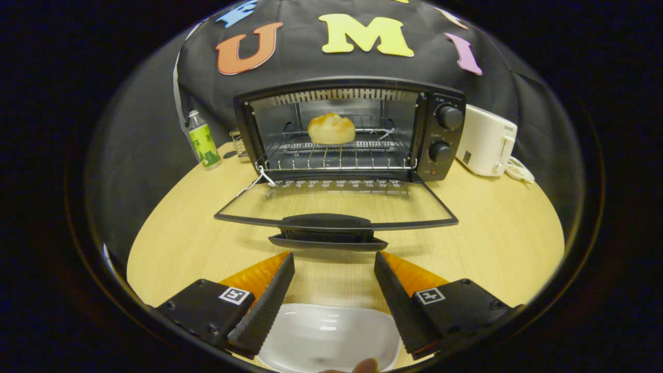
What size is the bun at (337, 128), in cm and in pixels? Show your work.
Actual span: about 6.6 cm
Endpoints: (307, 128), (355, 128)
Span in the image = 355 - 307 = 48 px
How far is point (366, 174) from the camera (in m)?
0.259
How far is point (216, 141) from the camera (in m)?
0.599
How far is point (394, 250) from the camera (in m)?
0.181
